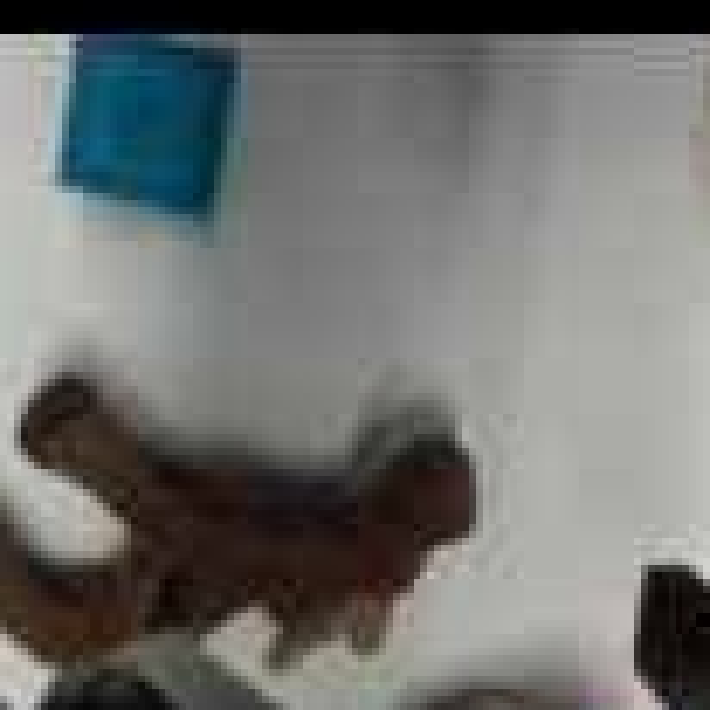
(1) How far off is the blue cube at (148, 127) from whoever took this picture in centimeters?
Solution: approx. 30.4 centimeters
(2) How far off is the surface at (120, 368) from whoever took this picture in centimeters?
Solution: approx. 36.1 centimeters
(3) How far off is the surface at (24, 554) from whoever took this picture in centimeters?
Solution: approx. 36.6 centimeters
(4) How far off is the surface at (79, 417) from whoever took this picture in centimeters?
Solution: approx. 31.7 centimeters
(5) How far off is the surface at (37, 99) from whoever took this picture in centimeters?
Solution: approx. 34.2 centimeters
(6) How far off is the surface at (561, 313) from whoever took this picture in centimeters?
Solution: approx. 38.6 centimeters
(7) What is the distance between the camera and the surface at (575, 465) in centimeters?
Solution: approx. 39.7 centimeters
